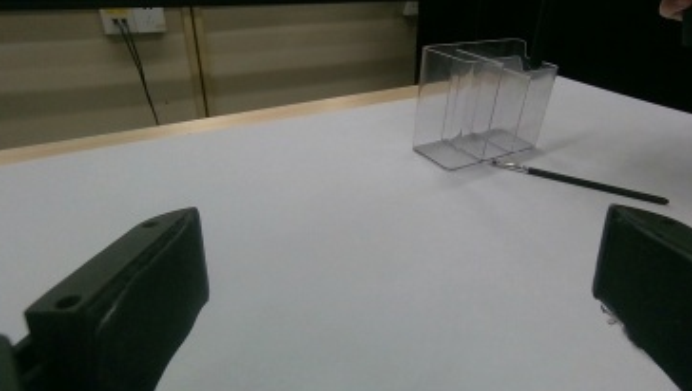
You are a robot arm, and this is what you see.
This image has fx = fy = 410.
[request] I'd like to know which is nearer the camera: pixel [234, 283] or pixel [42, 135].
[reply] Pixel [234, 283].
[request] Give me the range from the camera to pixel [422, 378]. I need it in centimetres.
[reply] ~19.4 cm.
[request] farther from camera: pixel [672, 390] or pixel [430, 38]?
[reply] Pixel [430, 38].
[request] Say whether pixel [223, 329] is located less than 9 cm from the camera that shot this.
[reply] No.
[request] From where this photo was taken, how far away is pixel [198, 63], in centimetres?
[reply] ~143.8 cm.
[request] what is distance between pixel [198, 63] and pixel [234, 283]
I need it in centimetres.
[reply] ~136.9 cm.
